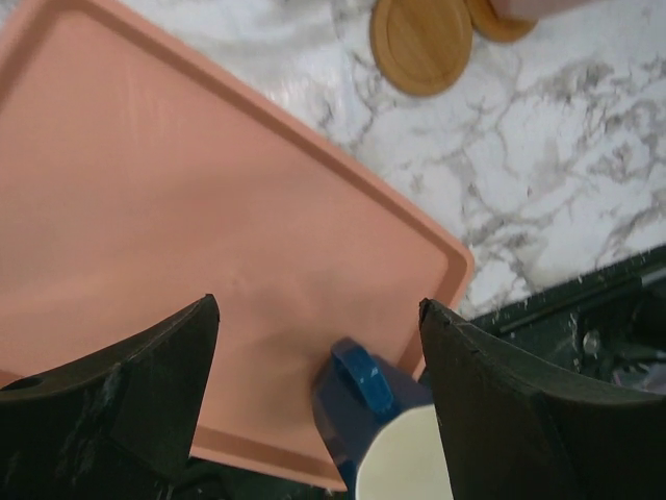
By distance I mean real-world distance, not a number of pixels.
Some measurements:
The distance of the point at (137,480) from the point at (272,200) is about 8.5 in.
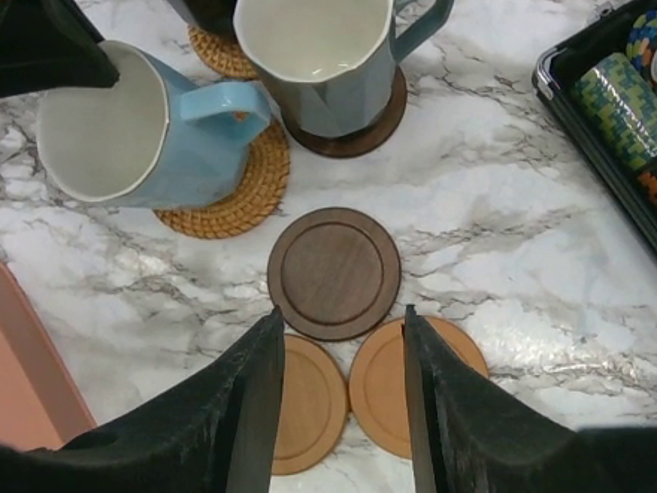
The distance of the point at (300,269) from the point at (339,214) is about 1.8 in.
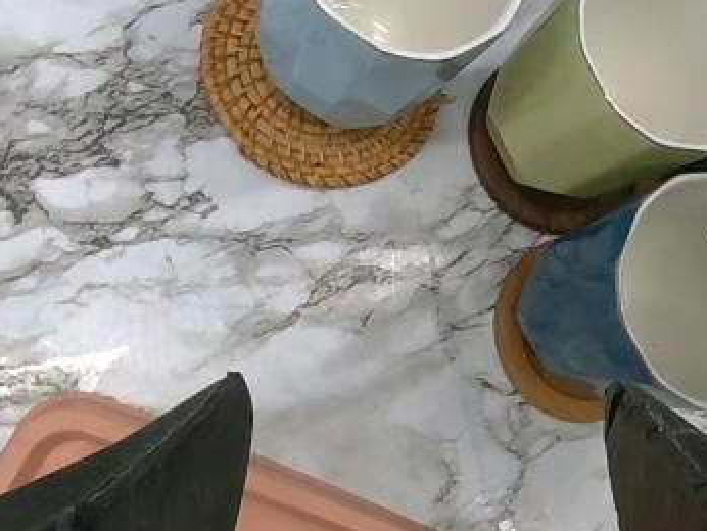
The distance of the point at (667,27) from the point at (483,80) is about 4.0 in.
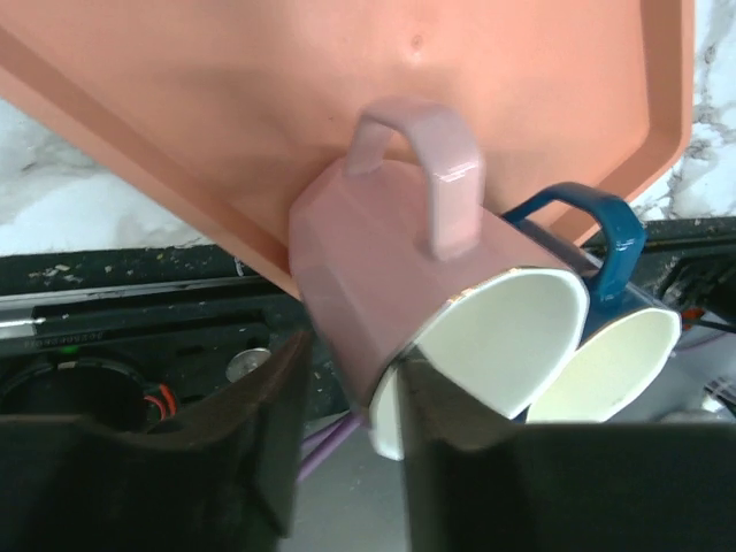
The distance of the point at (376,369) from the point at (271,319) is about 6.1 in.
